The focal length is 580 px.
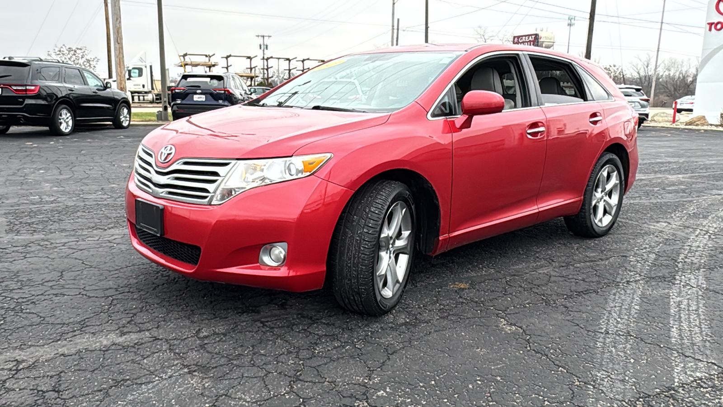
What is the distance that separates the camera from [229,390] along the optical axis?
2.47 m

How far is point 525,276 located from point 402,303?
1069mm

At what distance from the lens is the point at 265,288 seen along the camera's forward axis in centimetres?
337

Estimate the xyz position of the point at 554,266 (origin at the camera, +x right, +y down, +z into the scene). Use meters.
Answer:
(1.43, 0.46, 4.30)

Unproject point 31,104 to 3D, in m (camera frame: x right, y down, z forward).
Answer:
(-6.80, -2.03, 11.98)

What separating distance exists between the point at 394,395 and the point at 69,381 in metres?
1.40

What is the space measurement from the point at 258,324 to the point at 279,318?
139 millimetres

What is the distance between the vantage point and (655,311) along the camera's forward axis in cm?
348

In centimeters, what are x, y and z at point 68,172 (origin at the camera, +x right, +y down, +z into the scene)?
(-400, -42, 794)

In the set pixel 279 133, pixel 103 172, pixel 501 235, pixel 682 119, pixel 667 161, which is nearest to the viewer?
pixel 279 133

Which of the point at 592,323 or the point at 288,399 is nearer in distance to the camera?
the point at 288,399

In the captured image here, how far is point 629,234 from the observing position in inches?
210

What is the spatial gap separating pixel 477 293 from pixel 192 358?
180 cm

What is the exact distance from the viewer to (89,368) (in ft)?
8.57

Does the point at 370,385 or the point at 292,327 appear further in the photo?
the point at 292,327

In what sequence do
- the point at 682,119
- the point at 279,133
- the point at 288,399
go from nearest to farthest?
the point at 288,399, the point at 279,133, the point at 682,119

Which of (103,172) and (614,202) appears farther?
(103,172)

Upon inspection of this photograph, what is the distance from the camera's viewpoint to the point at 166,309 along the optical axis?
3.28 metres

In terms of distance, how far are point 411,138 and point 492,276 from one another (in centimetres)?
128

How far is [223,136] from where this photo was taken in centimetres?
313

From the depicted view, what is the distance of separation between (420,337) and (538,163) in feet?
5.97

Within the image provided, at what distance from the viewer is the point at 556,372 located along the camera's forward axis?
2709 mm

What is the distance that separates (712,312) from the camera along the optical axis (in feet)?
11.5
